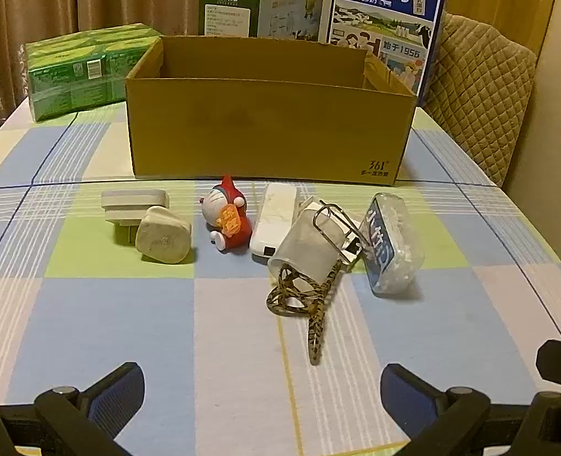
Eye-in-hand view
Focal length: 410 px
1. What's the range from the camera to the spot at pixel (361, 367), in cm?
30.3
2. From this vantage point, how far off is the spot at pixel (43, 95), in cm?
56.3
3. What distance is there between the spot at pixel (233, 420) and the spot at pixel (493, 436), in cm?
21.4
4. Compute the depth of the spot at pixel (493, 436) in camera coordinates. (Unit: cm)
7.7
5. How far off is the spot at pixel (284, 296) from whoever took this picture, in cm?
33.6
6. distance camera the spot at pixel (480, 5)
(Unit: cm)
81.3
7. What depth would a depth sensor at the camera report for the spot at pixel (504, 80), in cm?
88.3
8. What's the camera depth reading for the spot at pixel (233, 420), in cm?
25.7
